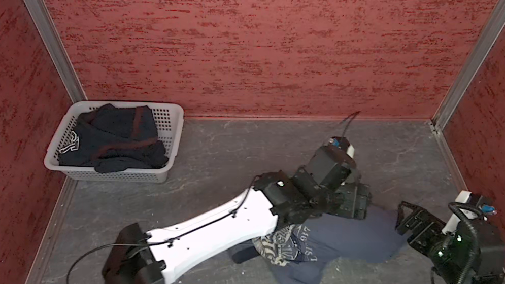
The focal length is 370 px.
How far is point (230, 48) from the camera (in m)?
1.05
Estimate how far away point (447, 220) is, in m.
1.01
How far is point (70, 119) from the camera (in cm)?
111.0
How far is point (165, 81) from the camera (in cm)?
115.4
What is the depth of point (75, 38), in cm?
104.1
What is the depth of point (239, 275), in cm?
90.0
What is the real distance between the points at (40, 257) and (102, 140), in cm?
35.2
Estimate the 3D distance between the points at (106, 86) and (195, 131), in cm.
31.3
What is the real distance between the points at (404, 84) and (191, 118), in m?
0.70
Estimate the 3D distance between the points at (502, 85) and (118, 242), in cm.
103.7
